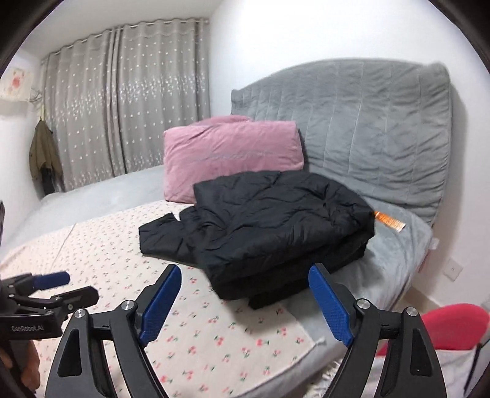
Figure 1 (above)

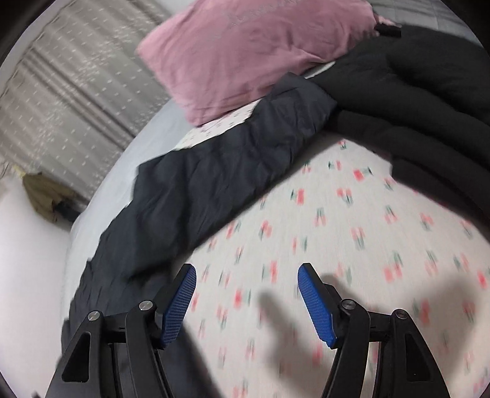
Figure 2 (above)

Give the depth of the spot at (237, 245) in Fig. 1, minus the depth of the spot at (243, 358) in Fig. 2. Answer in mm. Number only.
104
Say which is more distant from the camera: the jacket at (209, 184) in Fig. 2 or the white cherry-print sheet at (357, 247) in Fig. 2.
jacket
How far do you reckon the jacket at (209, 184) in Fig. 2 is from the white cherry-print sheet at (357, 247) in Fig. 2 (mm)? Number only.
184
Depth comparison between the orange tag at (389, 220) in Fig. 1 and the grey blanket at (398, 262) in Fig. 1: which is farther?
orange tag
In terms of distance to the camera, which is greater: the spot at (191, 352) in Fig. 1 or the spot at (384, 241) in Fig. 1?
spot at (384, 241) in Fig. 1
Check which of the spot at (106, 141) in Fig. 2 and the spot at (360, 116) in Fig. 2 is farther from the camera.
spot at (106, 141) in Fig. 2
